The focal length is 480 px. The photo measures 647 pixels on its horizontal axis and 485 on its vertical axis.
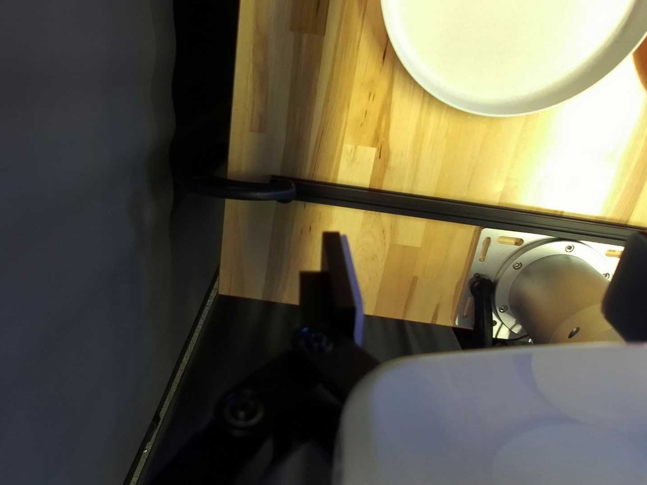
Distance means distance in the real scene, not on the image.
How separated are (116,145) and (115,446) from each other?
377 millimetres

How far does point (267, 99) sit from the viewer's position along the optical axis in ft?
1.59

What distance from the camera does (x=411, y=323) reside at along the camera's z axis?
58.8 centimetres

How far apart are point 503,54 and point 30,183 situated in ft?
1.41

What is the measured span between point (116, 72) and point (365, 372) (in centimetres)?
43.6

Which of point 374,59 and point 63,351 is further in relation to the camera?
point 374,59

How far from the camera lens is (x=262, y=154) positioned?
506mm

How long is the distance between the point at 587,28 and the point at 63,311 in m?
0.54

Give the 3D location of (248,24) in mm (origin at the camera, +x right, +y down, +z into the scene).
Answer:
(-73, -211, 459)

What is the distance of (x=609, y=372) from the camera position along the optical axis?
0.253 feet

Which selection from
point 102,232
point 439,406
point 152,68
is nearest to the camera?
point 439,406

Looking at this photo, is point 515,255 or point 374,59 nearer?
point 374,59

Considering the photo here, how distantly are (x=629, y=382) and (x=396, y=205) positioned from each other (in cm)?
45.3

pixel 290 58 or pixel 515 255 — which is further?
pixel 515 255

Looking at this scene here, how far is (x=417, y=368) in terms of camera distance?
77mm

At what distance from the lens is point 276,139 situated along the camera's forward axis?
0.50 meters

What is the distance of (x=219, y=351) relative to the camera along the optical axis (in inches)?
29.01

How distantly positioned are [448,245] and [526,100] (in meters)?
0.17

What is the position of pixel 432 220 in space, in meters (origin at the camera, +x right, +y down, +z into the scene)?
(0.118, -0.024, 0.534)

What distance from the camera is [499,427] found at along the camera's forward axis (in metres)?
0.07

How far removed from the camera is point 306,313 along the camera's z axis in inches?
4.65

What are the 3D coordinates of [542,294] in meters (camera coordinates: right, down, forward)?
(0.215, 0.052, 0.488)

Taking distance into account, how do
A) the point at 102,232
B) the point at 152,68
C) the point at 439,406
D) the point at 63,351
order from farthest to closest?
1. the point at 152,68
2. the point at 102,232
3. the point at 63,351
4. the point at 439,406
